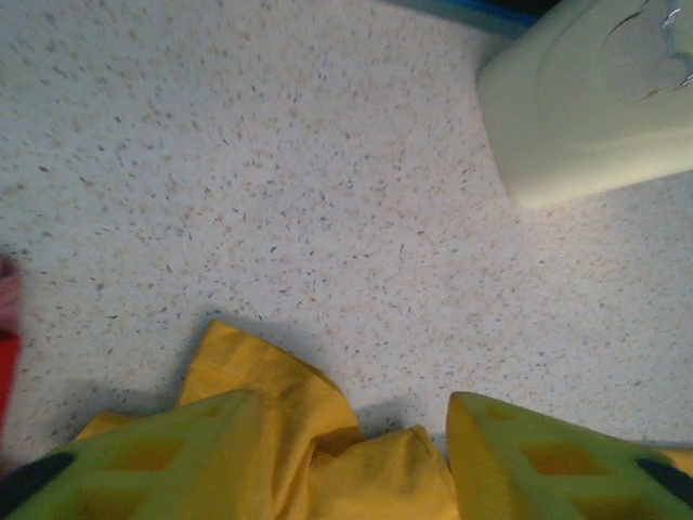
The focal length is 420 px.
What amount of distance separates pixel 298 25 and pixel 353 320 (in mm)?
193

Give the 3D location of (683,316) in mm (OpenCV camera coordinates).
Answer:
(309, 53, 381)

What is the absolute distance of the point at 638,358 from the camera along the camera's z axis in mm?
353

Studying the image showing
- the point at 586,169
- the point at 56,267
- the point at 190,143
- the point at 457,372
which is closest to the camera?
the point at 56,267

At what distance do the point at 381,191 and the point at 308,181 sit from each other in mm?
51

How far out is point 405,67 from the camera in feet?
0.981

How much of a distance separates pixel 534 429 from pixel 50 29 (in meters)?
0.280

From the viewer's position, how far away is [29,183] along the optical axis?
0.678 feet

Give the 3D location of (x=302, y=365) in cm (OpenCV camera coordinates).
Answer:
(-2.3, 5.6, 22.3)

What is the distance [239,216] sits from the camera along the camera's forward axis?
9.57 inches

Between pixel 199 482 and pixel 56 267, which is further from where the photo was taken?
pixel 56 267

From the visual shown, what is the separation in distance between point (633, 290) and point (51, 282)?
423 millimetres

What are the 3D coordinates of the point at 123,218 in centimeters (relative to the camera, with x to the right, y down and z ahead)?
(-11.7, -2.2, 22.0)

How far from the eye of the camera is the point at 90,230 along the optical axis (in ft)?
0.702

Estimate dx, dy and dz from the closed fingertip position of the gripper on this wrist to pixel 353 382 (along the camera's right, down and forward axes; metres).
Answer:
(0.003, 0.041, 0.163)

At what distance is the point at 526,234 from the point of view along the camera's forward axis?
0.322m

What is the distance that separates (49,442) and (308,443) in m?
0.123

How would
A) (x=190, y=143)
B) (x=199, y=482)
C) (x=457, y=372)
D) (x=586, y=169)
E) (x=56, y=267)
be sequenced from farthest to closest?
(x=457, y=372) → (x=586, y=169) → (x=190, y=143) → (x=56, y=267) → (x=199, y=482)

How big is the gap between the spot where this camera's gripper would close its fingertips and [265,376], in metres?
0.141

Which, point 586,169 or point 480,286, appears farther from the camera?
point 480,286

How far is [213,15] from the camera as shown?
0.252 metres

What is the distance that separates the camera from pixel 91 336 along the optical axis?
20.9cm

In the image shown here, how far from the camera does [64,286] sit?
0.679ft

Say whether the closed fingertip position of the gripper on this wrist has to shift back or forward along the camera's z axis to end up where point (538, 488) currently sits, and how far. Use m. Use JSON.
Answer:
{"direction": "back", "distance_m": 0.037}

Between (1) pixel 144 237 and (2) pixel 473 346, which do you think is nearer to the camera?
(1) pixel 144 237

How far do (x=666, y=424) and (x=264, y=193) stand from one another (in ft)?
1.256

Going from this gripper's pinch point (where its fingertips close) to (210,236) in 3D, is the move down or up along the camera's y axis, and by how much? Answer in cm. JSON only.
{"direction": "up", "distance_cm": 4.7}
